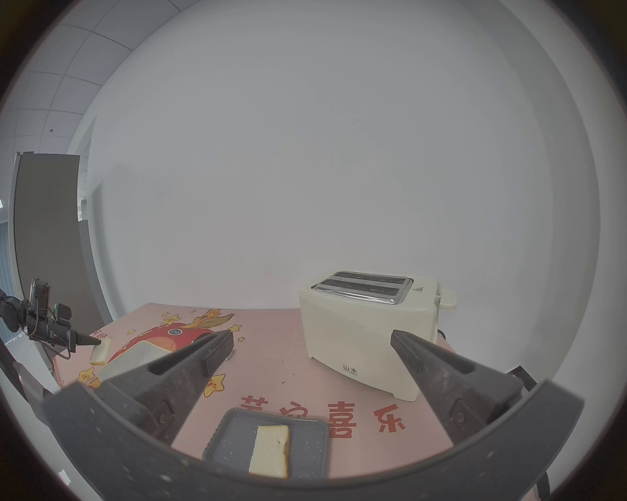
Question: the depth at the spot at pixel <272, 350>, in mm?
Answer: It's roughly 348 millimeters from the lens.

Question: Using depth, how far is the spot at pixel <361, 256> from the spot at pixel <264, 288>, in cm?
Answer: That's roughly 31.2 centimeters.

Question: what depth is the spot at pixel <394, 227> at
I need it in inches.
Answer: Somewhere near 17.3 inches.

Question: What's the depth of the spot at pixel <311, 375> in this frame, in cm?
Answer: Close to 26.9 centimeters.

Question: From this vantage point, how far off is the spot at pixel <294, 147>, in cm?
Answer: About 44.0 centimeters.

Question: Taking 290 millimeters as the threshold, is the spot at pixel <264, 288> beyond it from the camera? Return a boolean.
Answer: True

